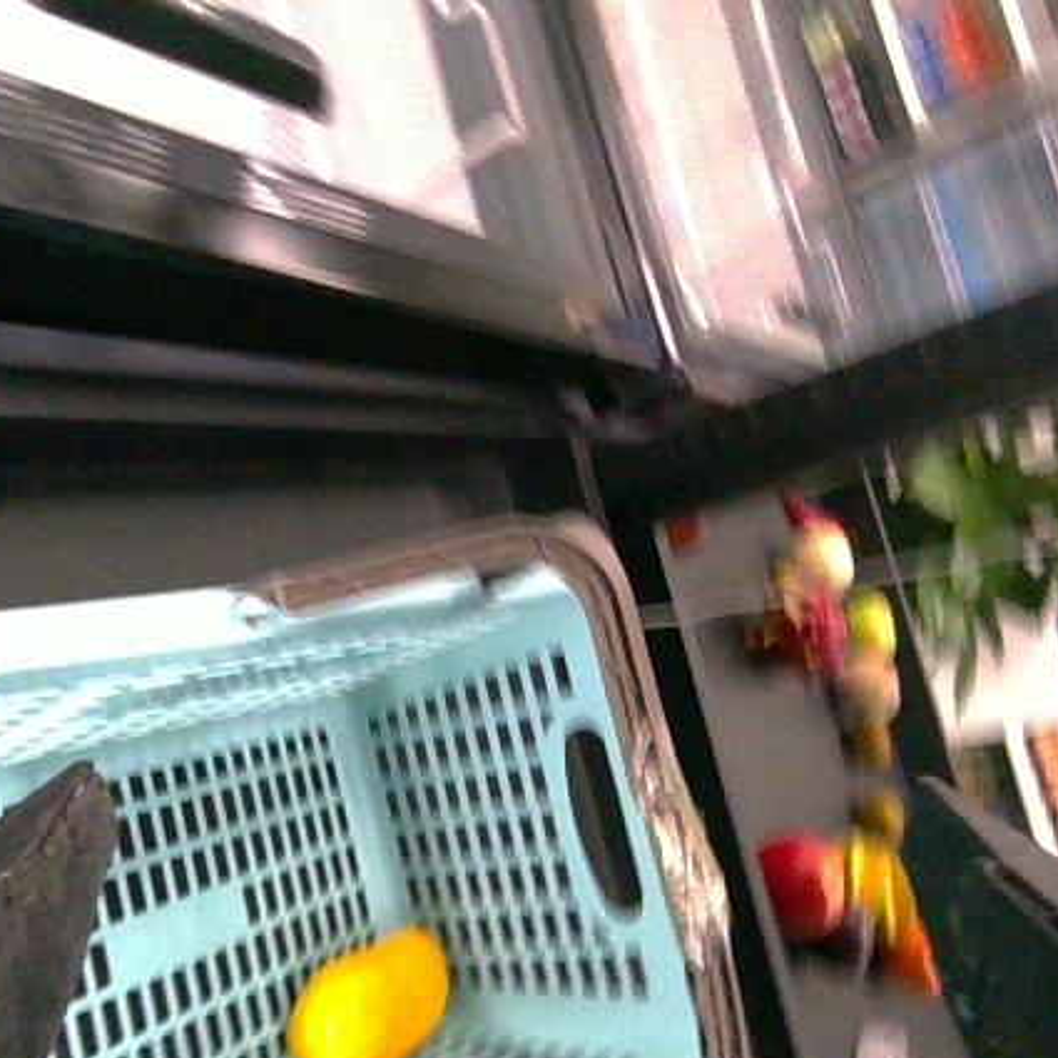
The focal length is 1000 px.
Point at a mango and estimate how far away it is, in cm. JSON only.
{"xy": [369, 1009], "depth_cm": 53.3}
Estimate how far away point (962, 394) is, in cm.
68.4
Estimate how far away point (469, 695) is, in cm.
56.8
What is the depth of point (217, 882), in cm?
54.0
